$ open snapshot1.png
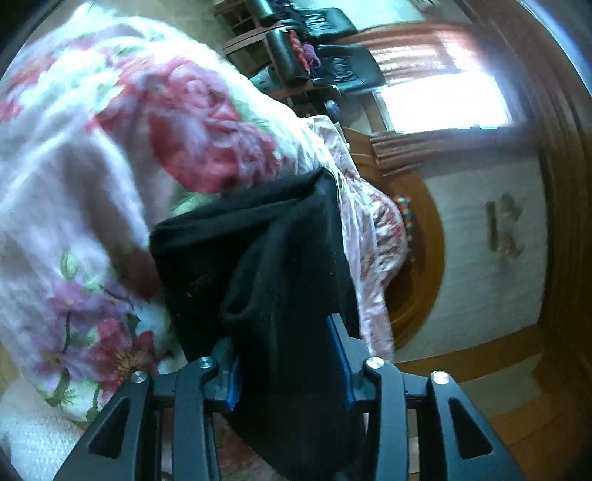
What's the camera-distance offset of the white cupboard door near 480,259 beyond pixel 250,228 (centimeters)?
Approx. 151.2 centimeters.
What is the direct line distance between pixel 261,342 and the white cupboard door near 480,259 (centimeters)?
Approx. 236.9 centimeters.
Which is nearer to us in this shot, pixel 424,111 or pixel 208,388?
Pixel 208,388.
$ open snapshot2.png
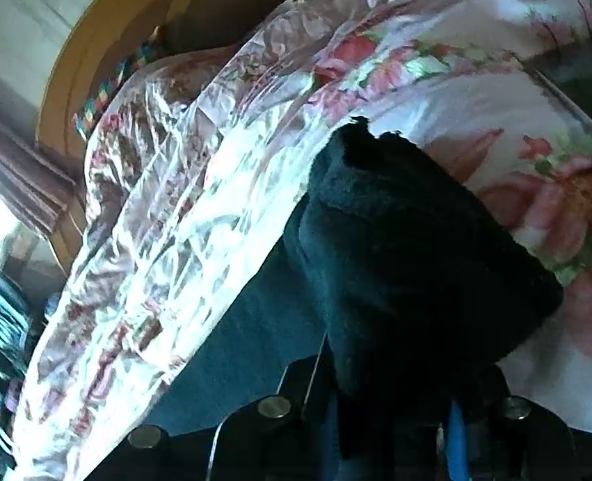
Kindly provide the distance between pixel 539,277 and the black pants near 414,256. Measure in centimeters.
Approx. 3.2 centimeters.
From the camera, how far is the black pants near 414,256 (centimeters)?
Approx. 10.2 centimeters.
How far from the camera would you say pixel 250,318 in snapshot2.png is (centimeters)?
Approx. 20.7 centimeters.
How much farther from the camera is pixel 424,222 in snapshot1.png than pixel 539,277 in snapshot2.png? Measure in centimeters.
159.0 centimeters.
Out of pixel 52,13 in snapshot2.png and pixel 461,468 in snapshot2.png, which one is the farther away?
Pixel 52,13 in snapshot2.png.
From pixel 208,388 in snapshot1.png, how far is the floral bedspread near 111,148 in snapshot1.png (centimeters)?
Approx. 9.3 centimeters.
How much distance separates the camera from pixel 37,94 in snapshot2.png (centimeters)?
Approx. 165.5 centimeters.
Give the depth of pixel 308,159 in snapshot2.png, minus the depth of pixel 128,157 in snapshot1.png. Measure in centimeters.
21.6 centimeters.
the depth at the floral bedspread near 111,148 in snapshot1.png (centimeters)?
Approx. 5.7 centimeters.
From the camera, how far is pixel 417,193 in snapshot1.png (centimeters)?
Approx. 163.5 centimeters.
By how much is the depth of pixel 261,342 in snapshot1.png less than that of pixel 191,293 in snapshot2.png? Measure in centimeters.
32.3 centimeters.
